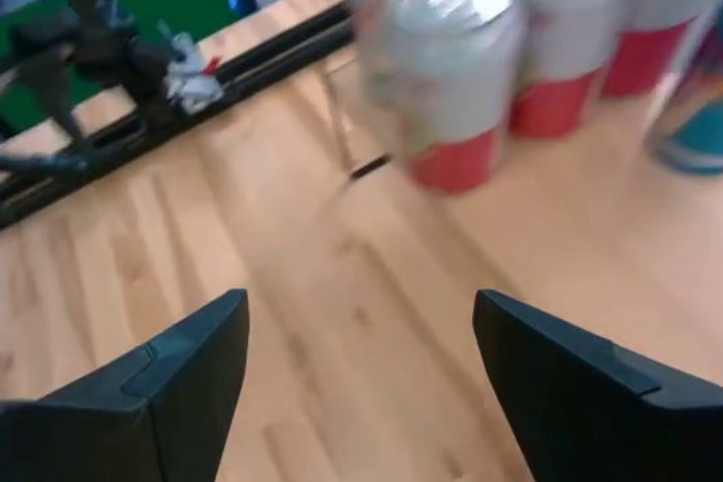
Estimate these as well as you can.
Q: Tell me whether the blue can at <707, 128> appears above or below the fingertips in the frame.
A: above
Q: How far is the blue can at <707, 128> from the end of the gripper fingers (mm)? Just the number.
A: 248
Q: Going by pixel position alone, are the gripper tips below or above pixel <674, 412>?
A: above
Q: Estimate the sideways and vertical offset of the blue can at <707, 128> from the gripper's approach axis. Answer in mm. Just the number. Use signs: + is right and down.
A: 196, -30
